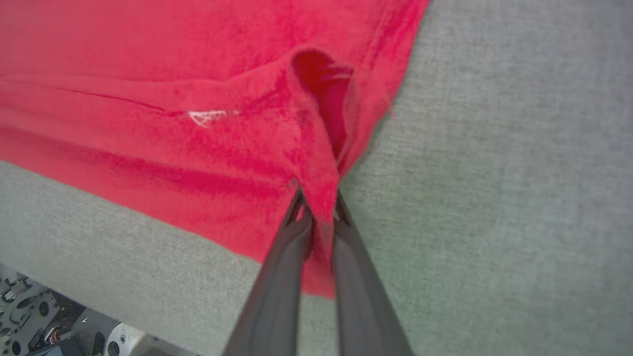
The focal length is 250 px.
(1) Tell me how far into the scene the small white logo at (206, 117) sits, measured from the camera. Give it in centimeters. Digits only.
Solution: 11.3
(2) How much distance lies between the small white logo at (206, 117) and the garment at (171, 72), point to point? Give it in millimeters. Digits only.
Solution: 32
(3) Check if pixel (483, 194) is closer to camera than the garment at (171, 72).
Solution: yes
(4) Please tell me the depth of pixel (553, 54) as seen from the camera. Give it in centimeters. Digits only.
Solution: 9.2
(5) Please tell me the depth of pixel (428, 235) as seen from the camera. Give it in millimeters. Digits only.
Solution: 101
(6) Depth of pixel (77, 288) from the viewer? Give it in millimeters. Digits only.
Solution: 150
